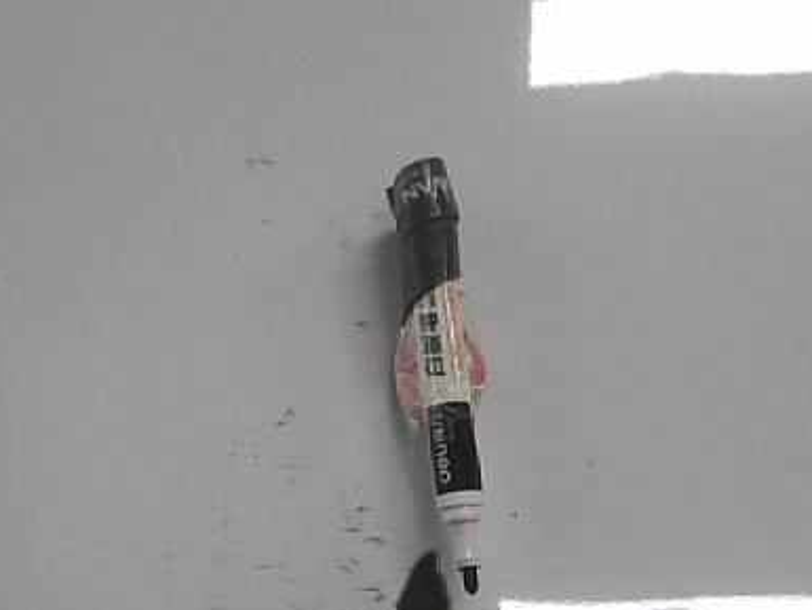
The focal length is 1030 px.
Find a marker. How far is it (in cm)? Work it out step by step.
Pixel: (441, 368)
Endpoints: (431, 159), (445, 524)
Size in pixels = sqrt((445 - 431)^2 + (524 - 159)^2) = 365 px
True size: about 11.5 cm
Depth = focal length * true size / size in pixels = 1030 * 11.5 / 365 = 32.5 cm
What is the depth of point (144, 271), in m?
0.35
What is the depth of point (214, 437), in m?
0.34
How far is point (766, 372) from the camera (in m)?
0.34
